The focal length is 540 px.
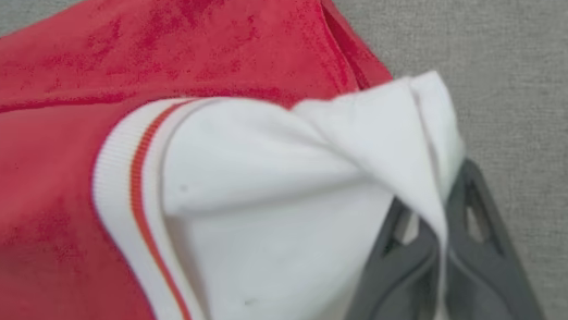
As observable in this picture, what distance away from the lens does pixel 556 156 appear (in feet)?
0.694

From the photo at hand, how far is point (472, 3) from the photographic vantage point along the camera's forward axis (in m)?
0.260

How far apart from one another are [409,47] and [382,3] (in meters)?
0.035

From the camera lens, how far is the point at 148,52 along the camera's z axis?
11.86 inches

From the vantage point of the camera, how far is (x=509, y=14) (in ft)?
0.821

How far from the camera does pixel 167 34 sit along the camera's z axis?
0.302m

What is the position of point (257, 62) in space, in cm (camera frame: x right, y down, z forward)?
(-1.3, -5.0, 28.0)

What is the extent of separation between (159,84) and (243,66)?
4.0cm

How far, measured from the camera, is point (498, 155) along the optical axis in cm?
22.0

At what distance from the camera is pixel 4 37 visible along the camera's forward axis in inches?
13.35

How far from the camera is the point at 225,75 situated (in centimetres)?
28.1

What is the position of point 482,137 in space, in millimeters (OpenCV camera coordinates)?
(87, -10, 225)

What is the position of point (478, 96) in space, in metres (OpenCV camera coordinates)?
(0.088, -0.030, 0.234)

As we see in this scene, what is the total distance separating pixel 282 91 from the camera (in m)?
0.262
